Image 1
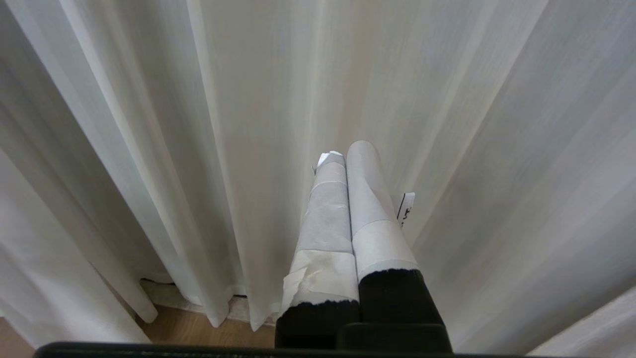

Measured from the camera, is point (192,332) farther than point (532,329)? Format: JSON {"answer": true}
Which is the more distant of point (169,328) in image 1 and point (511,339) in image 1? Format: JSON {"answer": "point (169,328) in image 1"}
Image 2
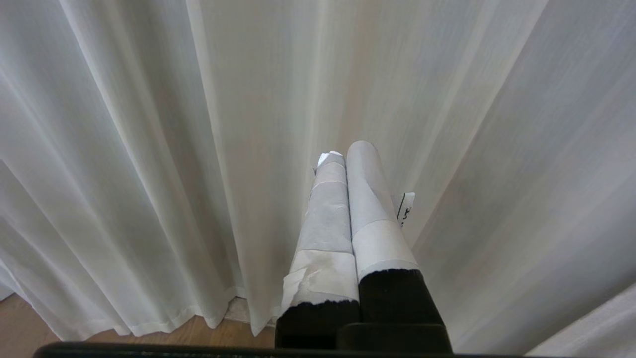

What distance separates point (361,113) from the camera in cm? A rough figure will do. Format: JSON {"answer_cm": 42}
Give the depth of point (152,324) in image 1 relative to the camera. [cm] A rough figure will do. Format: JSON {"answer_cm": 98}
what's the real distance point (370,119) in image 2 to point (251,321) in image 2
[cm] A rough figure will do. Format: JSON {"answer_cm": 75}
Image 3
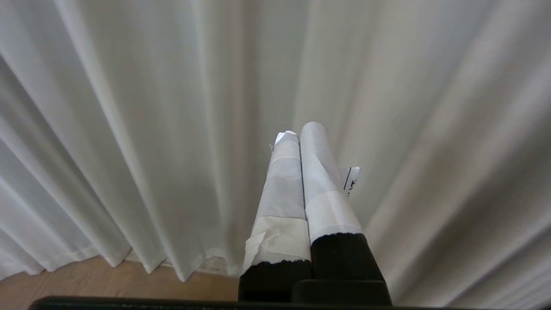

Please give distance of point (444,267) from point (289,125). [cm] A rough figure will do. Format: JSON {"answer_cm": 37}
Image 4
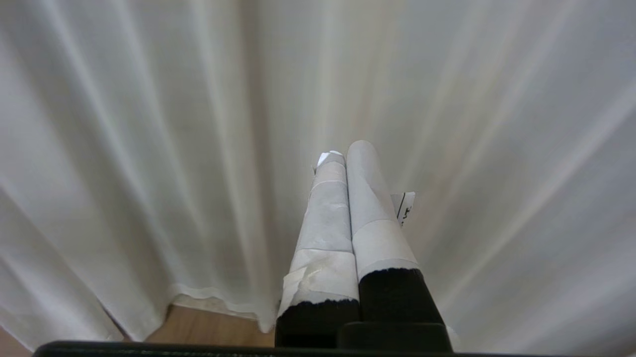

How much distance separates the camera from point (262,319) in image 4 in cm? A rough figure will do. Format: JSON {"answer_cm": 97}
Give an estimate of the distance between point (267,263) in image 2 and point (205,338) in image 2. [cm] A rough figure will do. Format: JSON {"answer_cm": 49}
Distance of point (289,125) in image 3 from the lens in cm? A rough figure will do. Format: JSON {"answer_cm": 50}
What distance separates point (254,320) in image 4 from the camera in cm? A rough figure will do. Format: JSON {"answer_cm": 102}
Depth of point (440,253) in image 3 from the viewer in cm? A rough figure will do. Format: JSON {"answer_cm": 48}
